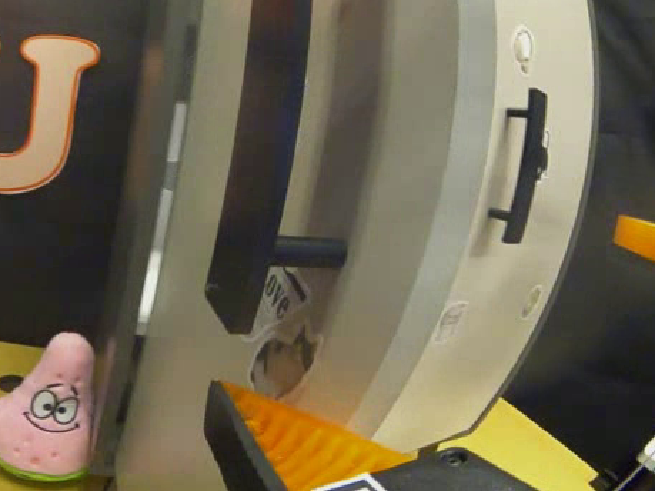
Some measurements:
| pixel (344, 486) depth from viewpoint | 8.8cm |
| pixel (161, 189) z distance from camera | 31.8cm |
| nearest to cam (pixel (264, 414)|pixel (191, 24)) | Pixel (264, 414) |
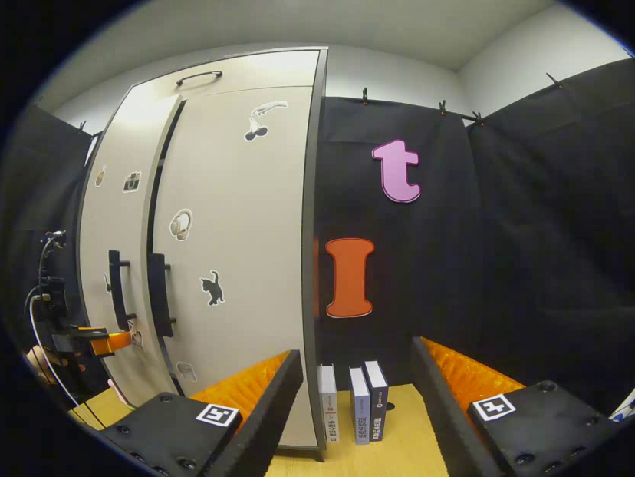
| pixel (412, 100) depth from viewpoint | 129.3cm |
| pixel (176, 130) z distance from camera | 35.9cm |
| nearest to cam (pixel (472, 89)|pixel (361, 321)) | Pixel (361, 321) |
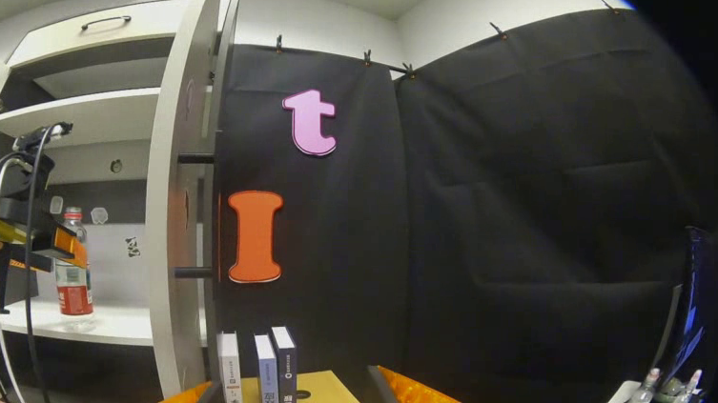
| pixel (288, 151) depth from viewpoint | 90.3cm |
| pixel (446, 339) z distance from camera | 87.2cm |
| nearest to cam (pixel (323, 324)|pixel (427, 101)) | Pixel (323, 324) |
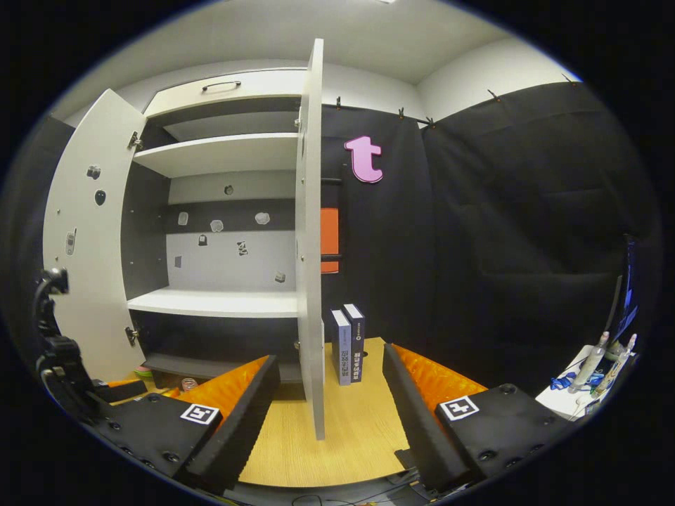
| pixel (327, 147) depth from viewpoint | 90.4cm |
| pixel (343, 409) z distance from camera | 46.1cm |
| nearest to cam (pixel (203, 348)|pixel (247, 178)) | Pixel (203, 348) |
